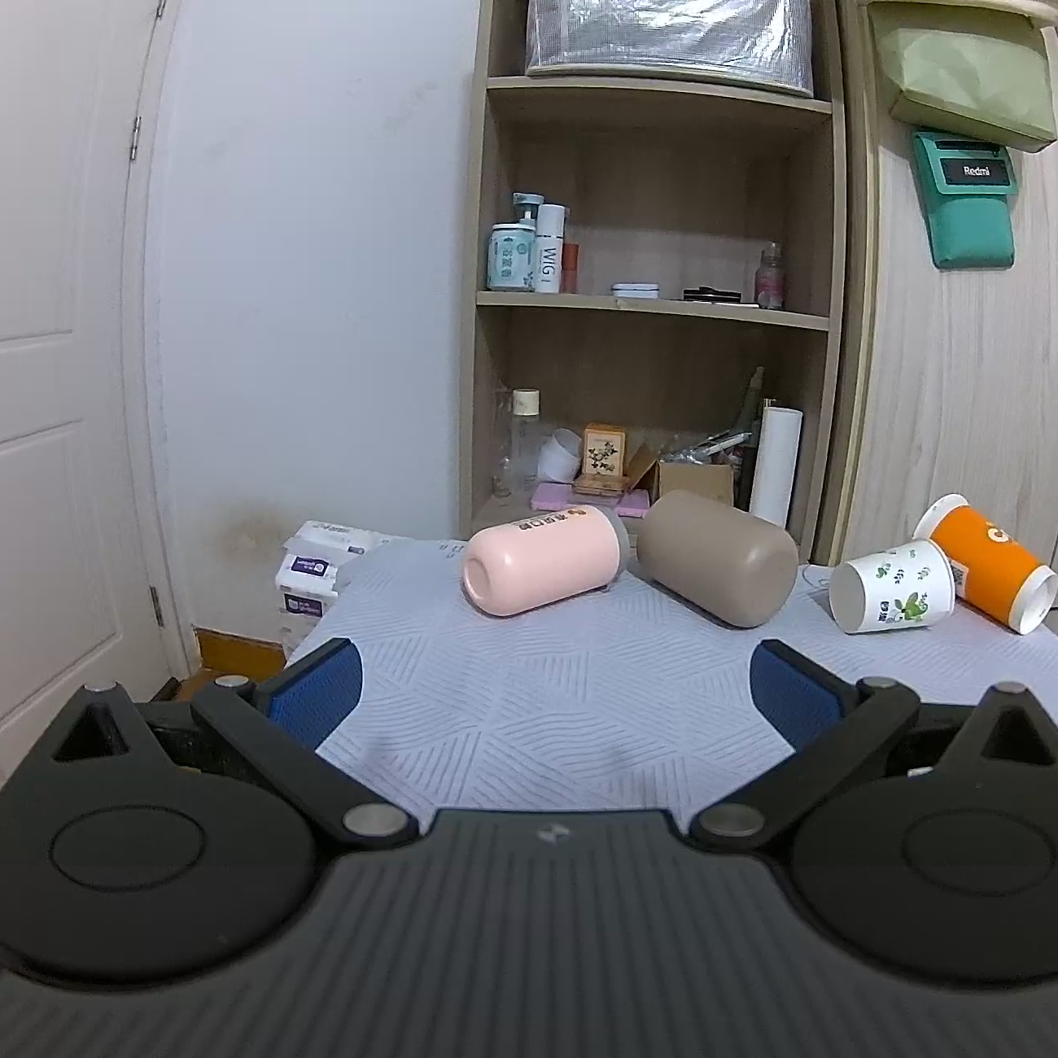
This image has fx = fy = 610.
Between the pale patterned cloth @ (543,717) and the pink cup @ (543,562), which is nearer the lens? pale patterned cloth
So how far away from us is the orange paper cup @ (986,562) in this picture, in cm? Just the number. 41.2
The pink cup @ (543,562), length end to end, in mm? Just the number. 124
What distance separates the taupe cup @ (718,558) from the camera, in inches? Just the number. 15.7
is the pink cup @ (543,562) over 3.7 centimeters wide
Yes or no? yes
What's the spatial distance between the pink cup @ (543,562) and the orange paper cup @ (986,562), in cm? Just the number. 37.2
